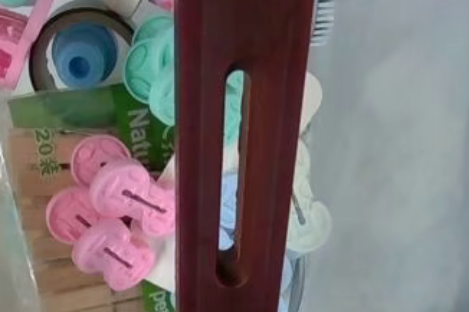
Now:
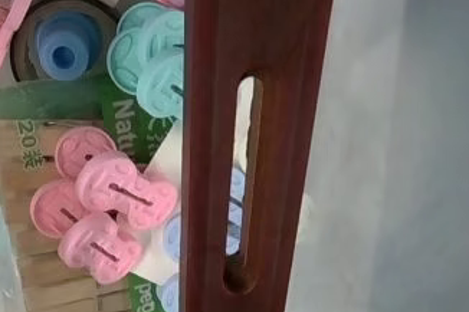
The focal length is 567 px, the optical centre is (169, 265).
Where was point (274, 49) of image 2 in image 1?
on the gripper
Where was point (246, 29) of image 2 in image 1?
on the gripper
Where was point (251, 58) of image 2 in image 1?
on the gripper
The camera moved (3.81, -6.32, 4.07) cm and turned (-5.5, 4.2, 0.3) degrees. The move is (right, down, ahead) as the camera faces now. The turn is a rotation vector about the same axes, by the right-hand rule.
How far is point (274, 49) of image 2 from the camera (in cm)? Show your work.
In image 1: it moves with the camera, so can't triangulate
Depth by eye ≈ 9.1 cm
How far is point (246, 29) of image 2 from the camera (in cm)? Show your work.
In image 1: it moves with the camera, so can't triangulate
Depth by eye ≈ 8.9 cm
